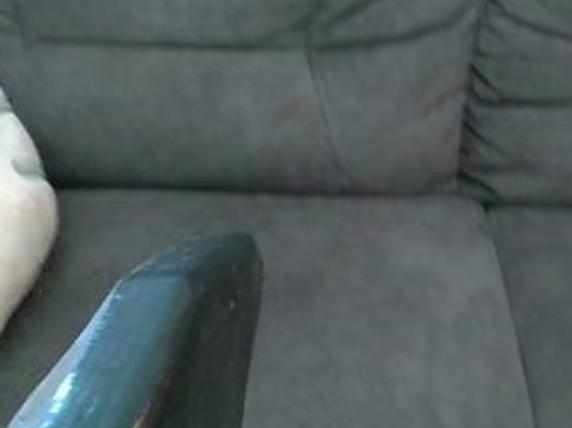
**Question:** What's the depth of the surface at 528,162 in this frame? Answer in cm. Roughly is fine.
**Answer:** 59 cm

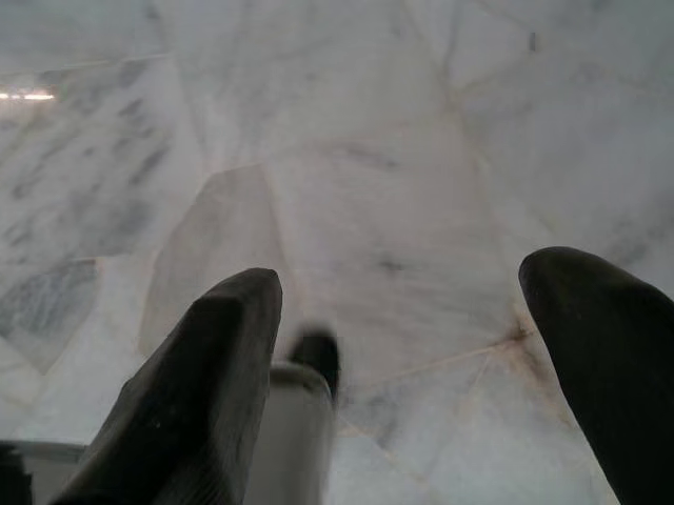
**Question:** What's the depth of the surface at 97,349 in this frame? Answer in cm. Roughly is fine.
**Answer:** 65 cm

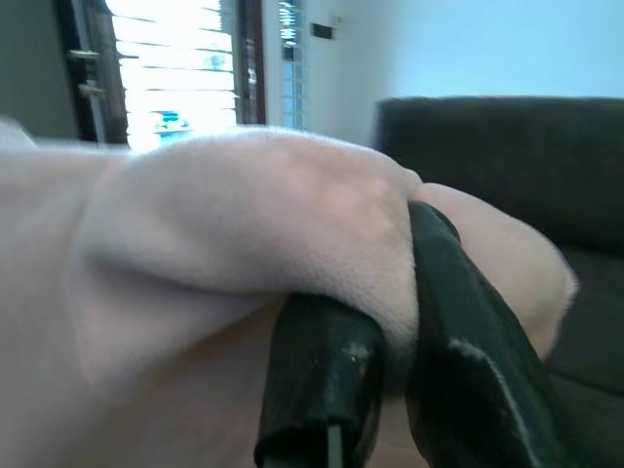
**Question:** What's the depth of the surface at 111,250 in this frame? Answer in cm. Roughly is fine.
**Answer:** 7 cm

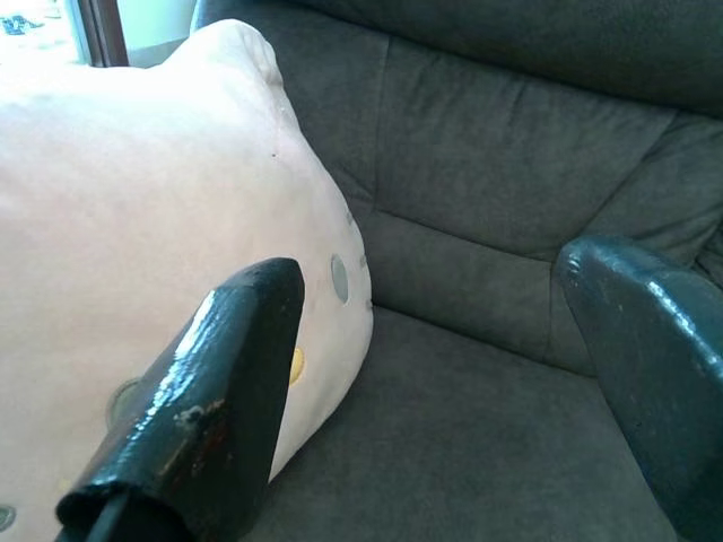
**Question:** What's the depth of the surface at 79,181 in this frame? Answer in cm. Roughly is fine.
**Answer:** 23 cm

